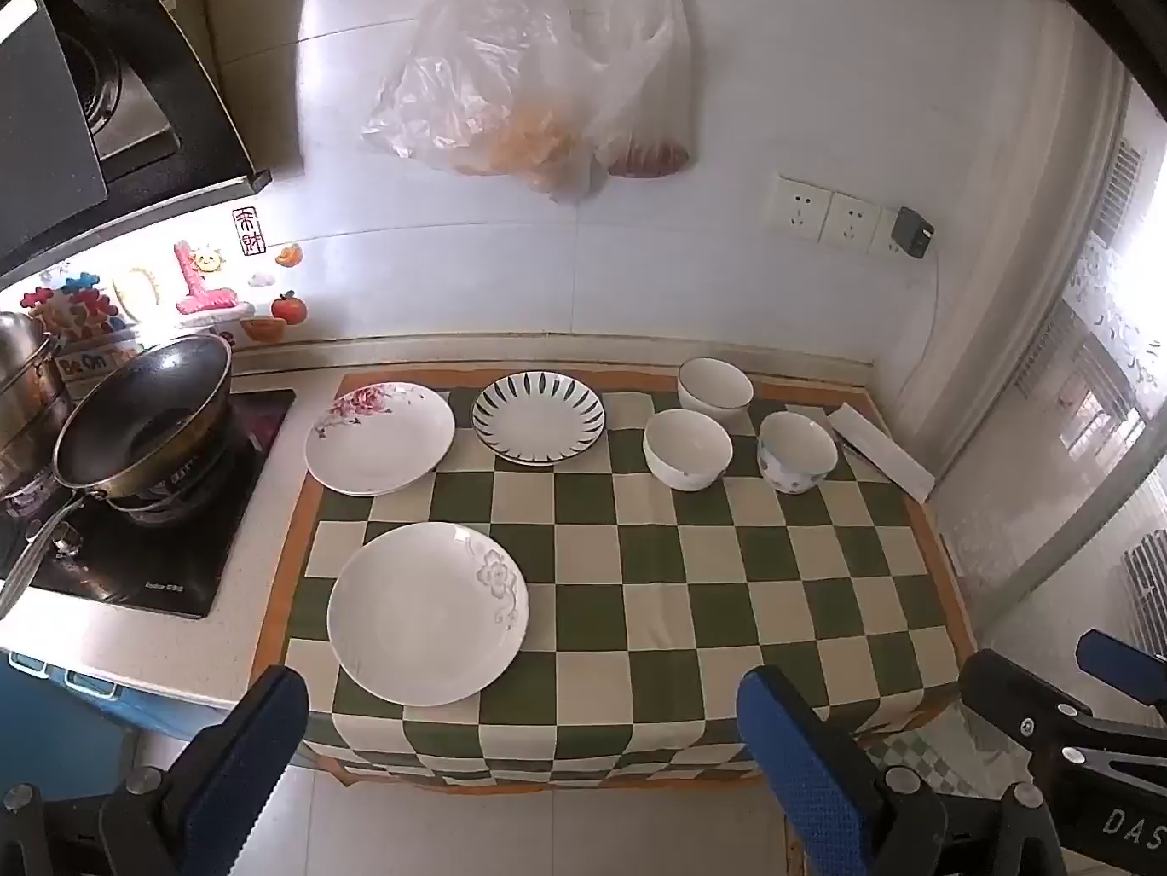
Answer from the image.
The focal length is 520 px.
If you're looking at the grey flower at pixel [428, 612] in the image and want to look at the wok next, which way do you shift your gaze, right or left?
left
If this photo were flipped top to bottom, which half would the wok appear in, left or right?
left
